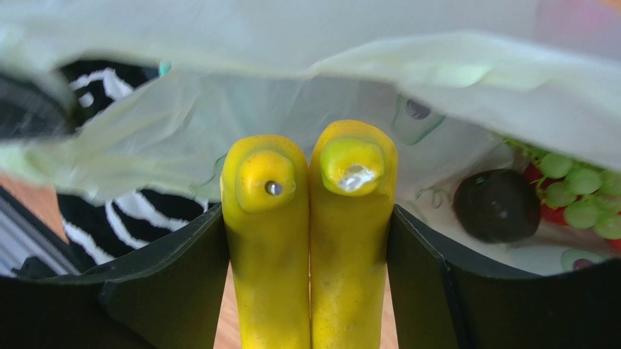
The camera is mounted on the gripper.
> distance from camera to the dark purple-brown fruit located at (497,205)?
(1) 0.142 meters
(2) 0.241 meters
2
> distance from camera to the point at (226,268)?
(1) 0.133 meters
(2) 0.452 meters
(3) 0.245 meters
1
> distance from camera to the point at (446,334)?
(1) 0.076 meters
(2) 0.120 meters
1
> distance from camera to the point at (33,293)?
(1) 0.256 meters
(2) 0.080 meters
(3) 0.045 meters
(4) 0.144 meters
3
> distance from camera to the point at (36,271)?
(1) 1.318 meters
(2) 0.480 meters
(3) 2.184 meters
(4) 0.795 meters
2
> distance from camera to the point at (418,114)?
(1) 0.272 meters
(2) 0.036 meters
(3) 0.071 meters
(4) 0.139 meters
1
